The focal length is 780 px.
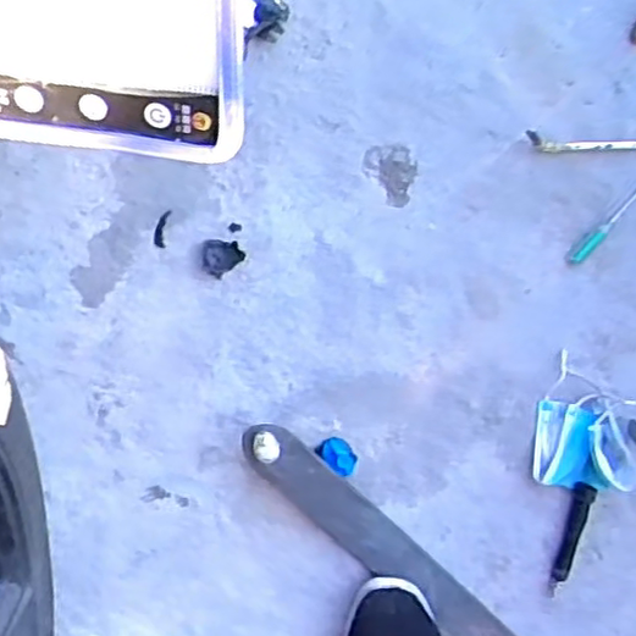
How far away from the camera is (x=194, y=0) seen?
1.339ft

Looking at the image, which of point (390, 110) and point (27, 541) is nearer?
point (27, 541)

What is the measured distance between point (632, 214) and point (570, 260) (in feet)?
0.262

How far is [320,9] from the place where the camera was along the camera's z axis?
74.6 centimetres

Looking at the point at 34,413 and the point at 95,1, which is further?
the point at 34,413

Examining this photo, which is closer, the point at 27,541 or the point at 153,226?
the point at 27,541

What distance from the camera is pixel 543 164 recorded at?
2.550 feet

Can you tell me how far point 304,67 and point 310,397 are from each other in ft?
1.037

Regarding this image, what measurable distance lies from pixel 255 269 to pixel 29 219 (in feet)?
0.706

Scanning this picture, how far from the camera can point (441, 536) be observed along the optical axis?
770 millimetres

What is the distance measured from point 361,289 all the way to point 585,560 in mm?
356

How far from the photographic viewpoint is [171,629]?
762 millimetres

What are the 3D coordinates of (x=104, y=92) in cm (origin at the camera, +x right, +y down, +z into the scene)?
(-11.0, -11.7, 40.3)

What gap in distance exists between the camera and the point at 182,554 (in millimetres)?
758

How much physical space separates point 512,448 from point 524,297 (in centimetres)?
15.1

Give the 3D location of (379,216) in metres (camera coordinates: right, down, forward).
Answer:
(0.059, -0.099, 0.760)

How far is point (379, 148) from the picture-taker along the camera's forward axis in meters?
0.760

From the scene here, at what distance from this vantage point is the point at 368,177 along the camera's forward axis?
76.0 centimetres

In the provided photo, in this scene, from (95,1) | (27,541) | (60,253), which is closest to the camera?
(95,1)

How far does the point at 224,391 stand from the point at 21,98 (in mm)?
394

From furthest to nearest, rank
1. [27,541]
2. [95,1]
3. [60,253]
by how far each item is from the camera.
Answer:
[60,253] → [27,541] → [95,1]

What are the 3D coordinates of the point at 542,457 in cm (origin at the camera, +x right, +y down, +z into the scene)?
(22.1, 13.7, 77.3)

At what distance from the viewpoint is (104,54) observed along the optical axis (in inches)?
15.95
